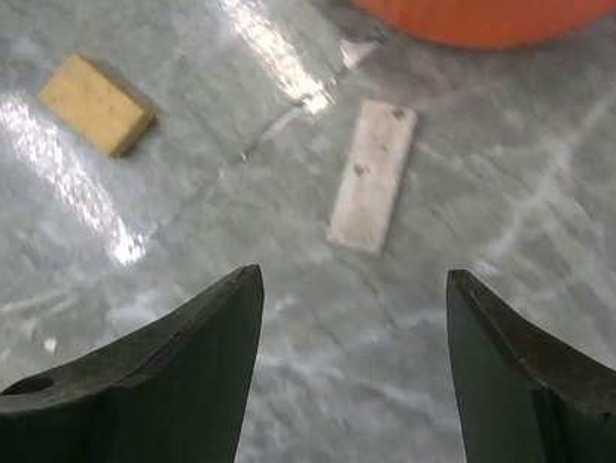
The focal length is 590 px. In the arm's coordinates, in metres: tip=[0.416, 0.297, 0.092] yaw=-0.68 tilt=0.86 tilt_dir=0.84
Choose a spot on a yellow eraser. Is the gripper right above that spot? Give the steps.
Yellow eraser: pixel (97, 103)
Where the gripper would land: (349, 253)
Gap right in the picture ~ -0.089 m
Gap up in the picture ~ 0.055 m
Picture right, in the arm's axes = (cos(yaw), sin(yaw)) = (cos(-0.68), sin(-0.68)) = (0.778, -0.629)
Picture up, in the arm's axes = (-sin(yaw), cos(yaw)) = (0.629, 0.778)
Move = gap right * picture right + gap up * picture up = -0.089 * (0.778, -0.629) + 0.055 * (0.629, 0.778) = (-0.035, 0.099) m
Goal = tip + move = (0.416, 0.297) + (-0.035, 0.099) = (0.381, 0.396) m
Distance to move = sqrt((-0.035)**2 + 0.099**2) = 0.105 m
Lined up (within 0.02 m)? 0.105 >= 0.02, so no
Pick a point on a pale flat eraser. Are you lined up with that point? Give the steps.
Pale flat eraser: pixel (374, 174)
Where the gripper would land: (349, 253)
Gap right in the picture ~ 0.009 m
Gap up in the picture ~ 0.030 m
Picture right, in the arm's axes = (cos(yaw), sin(yaw)) = (cos(-0.68), sin(-0.68)) = (0.778, -0.629)
Picture up, in the arm's axes = (-sin(yaw), cos(yaw)) = (0.629, 0.778)
Move = gap right * picture right + gap up * picture up = 0.009 * (0.778, -0.629) + 0.030 * (0.629, 0.778) = (0.026, 0.018) m
Goal = tip + move = (0.416, 0.297) + (0.026, 0.018) = (0.442, 0.315) m
Distance to move = sqrt(0.026**2 + 0.018**2) = 0.032 m
Lined up (within 0.02 m)? 0.032 >= 0.02, so no
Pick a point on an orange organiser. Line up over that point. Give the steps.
Orange organiser: pixel (479, 5)
Where the gripper would land: (349, 253)
Gap right in the picture ~ 0.032 m
Gap up in the picture ~ 0.070 m
Picture right, in the arm's axes = (cos(yaw), sin(yaw)) = (cos(-0.68), sin(-0.68)) = (0.778, -0.629)
Picture up, in the arm's axes = (-sin(yaw), cos(yaw)) = (0.629, 0.778)
Move = gap right * picture right + gap up * picture up = 0.032 * (0.778, -0.629) + 0.070 * (0.629, 0.778) = (0.069, 0.034) m
Goal = tip + move = (0.416, 0.297) + (0.069, 0.034) = (0.485, 0.331) m
Distance to move = sqrt(0.069**2 + 0.034**2) = 0.077 m
Lined up before the move (within 0.02 m)? 0.077 >= 0.02, so no
